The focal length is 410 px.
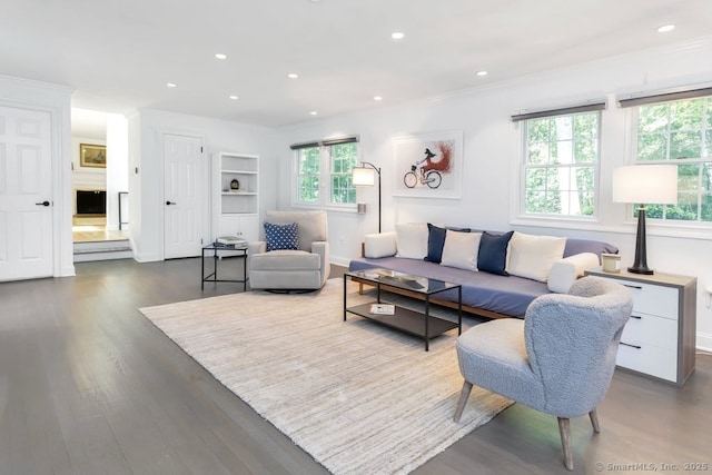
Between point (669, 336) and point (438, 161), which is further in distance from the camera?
point (438, 161)

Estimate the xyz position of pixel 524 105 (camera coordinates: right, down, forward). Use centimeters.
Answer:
(179, -140, 438)

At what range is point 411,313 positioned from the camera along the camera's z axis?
3.68m

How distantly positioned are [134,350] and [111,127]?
7282 millimetres

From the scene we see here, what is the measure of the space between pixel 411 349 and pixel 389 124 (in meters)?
3.68

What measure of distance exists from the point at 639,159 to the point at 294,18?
314 centimetres

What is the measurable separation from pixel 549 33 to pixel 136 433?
379 centimetres

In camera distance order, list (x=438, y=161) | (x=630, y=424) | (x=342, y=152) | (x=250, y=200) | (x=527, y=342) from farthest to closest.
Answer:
(x=250, y=200) > (x=342, y=152) > (x=438, y=161) > (x=630, y=424) > (x=527, y=342)

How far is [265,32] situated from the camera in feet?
10.8

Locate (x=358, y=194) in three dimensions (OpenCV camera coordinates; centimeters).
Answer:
(4, -67, 636)

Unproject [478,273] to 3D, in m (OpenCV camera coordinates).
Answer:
(1.21, 0.35, 4.07)

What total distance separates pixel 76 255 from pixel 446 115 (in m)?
6.15

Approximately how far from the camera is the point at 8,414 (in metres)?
2.15

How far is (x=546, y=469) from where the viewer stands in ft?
5.81

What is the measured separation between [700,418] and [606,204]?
2.09 m

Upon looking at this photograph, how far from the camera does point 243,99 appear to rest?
18.8 ft

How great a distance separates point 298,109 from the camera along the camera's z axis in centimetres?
629

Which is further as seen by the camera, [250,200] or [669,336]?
[250,200]

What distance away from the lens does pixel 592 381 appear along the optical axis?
1.77 m

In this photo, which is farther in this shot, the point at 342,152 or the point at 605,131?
the point at 342,152

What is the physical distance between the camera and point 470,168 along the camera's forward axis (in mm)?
4902

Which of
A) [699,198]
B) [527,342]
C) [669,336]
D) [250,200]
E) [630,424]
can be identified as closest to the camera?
[527,342]

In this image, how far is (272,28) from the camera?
10.5 feet
